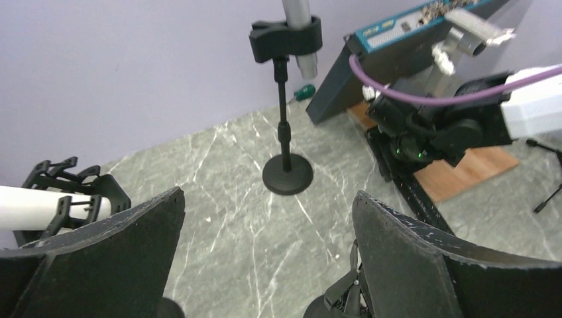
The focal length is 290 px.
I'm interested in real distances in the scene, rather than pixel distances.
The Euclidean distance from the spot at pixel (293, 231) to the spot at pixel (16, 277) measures 50.6 cm.
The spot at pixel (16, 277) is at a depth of 5.4 cm.
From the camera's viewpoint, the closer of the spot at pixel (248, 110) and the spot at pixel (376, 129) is the spot at pixel (376, 129).
